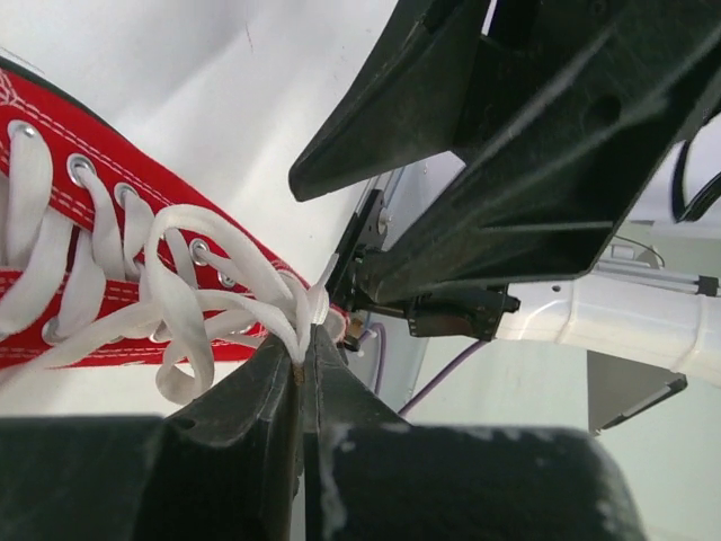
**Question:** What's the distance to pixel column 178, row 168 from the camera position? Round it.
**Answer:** That's 23 centimeters.

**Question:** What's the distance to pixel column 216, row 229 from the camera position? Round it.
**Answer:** That's 13 centimeters.

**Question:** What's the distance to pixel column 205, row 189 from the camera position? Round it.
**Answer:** That's 25 centimeters.

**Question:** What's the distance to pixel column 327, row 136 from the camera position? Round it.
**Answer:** That's 18 centimeters.

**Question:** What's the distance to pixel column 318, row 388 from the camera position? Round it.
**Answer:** That's 9 centimeters.

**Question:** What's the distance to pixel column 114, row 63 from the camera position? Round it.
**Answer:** That's 18 centimeters.

